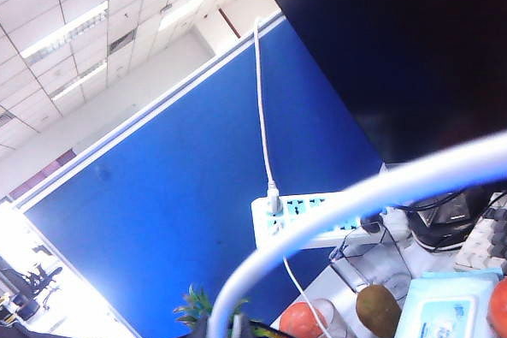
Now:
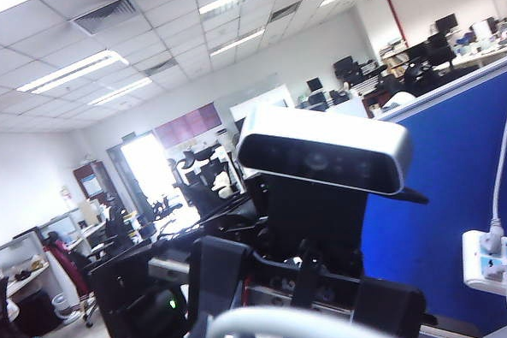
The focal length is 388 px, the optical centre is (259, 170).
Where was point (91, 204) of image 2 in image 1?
out of view
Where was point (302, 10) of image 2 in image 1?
[141, 38]
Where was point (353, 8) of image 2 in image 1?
[193, 28]
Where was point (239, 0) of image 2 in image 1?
[66, 37]
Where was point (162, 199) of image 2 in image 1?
[36, 270]
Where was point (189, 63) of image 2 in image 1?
[30, 113]
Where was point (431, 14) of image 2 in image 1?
hidden
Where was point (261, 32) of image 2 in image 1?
[104, 66]
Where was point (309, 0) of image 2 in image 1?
[144, 27]
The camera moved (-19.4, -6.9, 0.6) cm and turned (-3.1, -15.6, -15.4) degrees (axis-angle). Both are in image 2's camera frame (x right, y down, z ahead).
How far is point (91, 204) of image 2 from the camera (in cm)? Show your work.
In image 1: out of view, so can't triangulate
Depth ~ 595.7 cm
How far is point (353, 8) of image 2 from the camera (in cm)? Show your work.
In image 1: (193, 28)
Lens distortion: small
Without the rotation = (193, 28) rotated by (3.1, 15.6, 15.4) degrees = (342, 5)
Parallax in x = 342 - 353 = -11 px
Pixels from centre = 342 - 259 = 83 px
Depth = (focal length * move right - pixels from centre * move ahead) / parallax = (388 * (-19.4) - 83 * 0.6) / (-11) = (-7527.2 - 49.8) / (-11) = -7577 / (-11) = 688.8 cm
